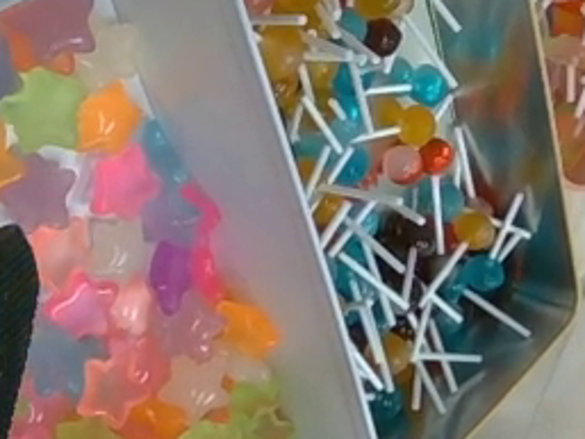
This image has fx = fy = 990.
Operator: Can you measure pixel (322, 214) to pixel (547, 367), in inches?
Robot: Approx. 7.9 inches
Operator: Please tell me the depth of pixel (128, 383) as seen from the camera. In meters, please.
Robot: Approx. 0.283 meters
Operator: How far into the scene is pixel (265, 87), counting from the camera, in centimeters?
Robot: Approx. 22.6 centimeters
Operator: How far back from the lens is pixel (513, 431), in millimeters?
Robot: Approx. 463 millimeters
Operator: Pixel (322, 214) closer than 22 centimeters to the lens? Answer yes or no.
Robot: No
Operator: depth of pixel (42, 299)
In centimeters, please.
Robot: Approx. 26.4 centimeters
